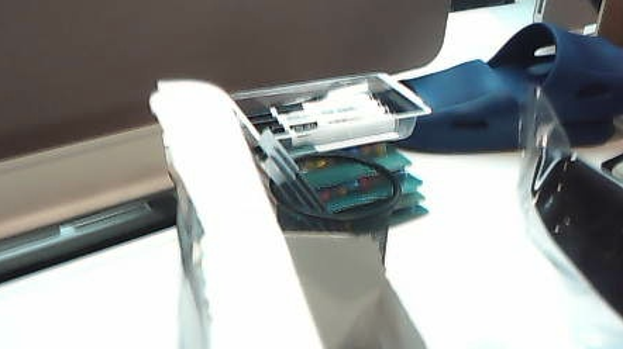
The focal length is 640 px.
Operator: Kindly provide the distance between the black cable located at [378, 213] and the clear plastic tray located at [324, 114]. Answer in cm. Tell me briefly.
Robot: That's roughly 19.8 centimeters.
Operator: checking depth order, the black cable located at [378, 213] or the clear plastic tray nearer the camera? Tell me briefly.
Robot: The black cable is closer to the camera.
